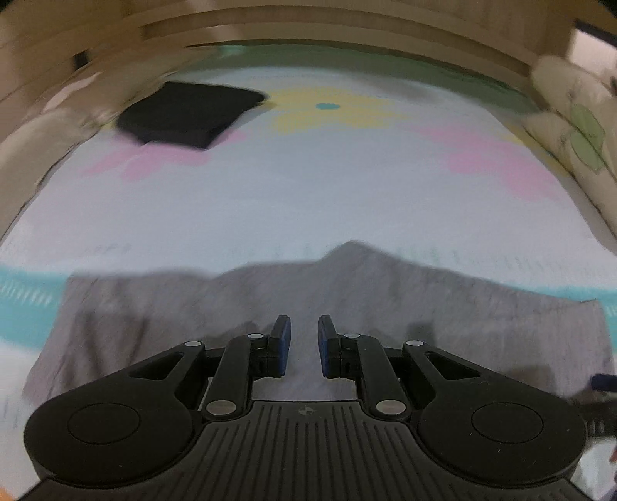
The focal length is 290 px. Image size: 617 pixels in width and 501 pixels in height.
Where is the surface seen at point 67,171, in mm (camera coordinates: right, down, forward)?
(-411, -148, 357)

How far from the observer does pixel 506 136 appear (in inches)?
20.36

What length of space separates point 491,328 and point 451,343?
0.151 ft

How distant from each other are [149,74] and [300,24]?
1.898 feet

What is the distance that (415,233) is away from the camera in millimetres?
292

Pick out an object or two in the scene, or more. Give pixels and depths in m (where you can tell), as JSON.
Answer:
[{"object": "dark folded garment", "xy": [189, 115], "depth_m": 0.421}, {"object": "grey pants", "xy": [339, 308]}]

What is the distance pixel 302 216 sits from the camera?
0.984ft

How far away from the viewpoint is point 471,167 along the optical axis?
1.293 feet

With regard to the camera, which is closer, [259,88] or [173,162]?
[173,162]

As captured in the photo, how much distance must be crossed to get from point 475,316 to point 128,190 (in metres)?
0.415

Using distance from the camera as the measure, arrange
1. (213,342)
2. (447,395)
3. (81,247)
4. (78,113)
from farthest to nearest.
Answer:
(78,113) → (81,247) → (213,342) → (447,395)

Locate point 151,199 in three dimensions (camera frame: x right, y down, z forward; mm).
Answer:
(-186, -70, 309)

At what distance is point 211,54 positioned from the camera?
0.814 metres

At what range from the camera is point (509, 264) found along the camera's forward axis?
0.270m

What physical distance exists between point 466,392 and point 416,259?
0.722ft

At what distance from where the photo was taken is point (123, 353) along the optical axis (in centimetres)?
17.3

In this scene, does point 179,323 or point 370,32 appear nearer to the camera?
point 179,323

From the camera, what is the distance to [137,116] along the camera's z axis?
0.420 m
